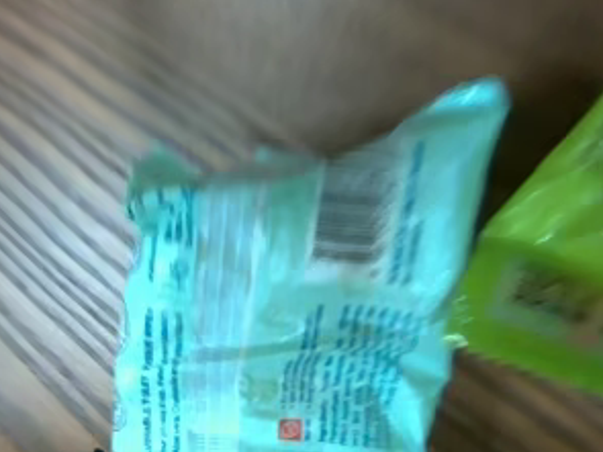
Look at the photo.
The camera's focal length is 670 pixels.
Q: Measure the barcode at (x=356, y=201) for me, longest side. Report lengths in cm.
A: 2.1cm
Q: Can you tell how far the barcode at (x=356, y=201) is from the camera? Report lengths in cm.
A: 12.5cm
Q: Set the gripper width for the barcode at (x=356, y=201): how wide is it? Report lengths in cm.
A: 1.3cm
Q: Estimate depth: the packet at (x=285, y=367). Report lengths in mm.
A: 140mm
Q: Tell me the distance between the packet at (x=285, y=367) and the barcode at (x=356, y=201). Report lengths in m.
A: 0.039m
